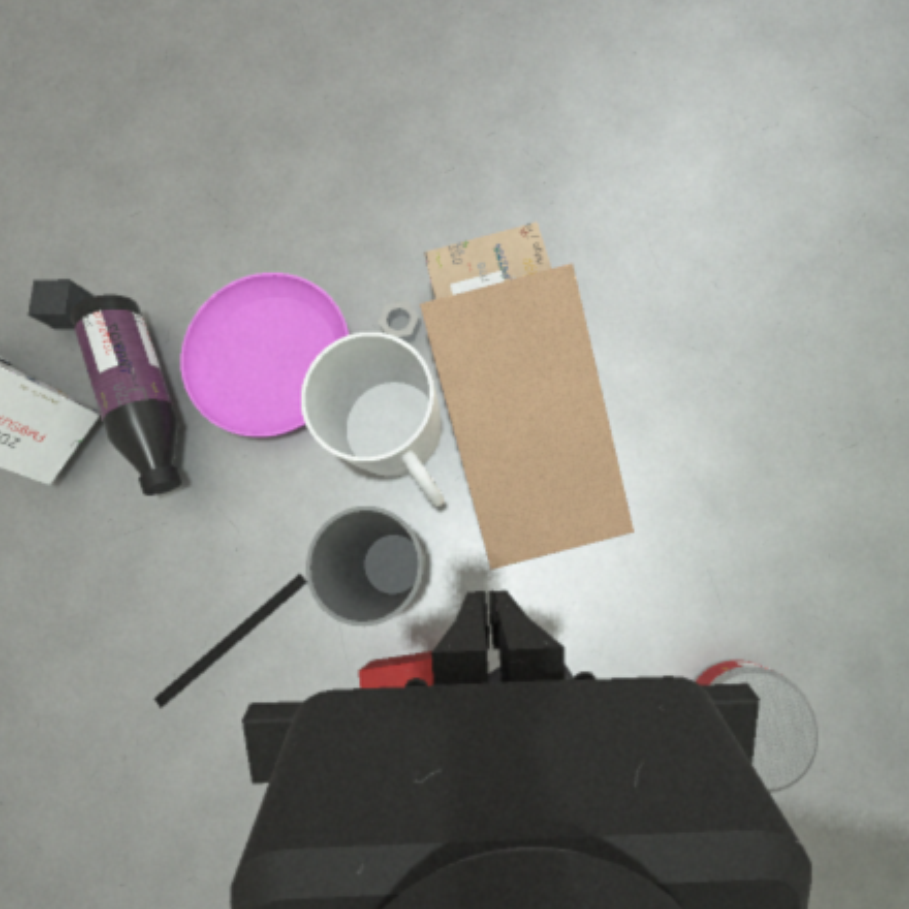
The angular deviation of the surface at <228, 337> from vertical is 89°.
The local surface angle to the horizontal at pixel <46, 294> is 0°.
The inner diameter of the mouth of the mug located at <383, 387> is 0.09m.
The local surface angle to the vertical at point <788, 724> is 90°.
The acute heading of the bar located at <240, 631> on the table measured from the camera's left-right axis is 41°.
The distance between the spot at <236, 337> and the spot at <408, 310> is 0.16m.
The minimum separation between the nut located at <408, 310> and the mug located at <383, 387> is 0.03m.
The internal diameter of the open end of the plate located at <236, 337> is 0.14m.
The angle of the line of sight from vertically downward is 11°.
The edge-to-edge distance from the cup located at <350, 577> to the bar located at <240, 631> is 0.05m.
